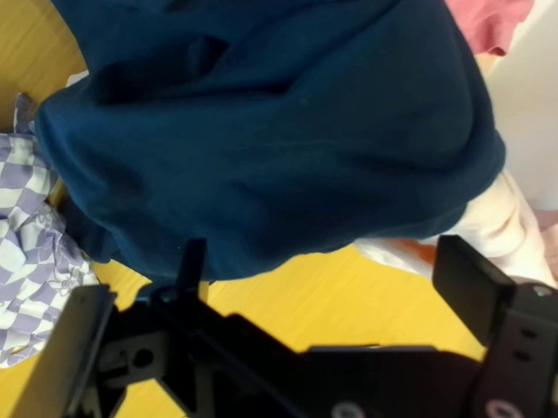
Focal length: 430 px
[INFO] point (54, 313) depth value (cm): 27
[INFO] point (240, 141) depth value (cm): 14
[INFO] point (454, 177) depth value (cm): 15
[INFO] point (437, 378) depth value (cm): 8
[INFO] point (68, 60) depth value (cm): 24
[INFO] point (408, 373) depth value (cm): 9
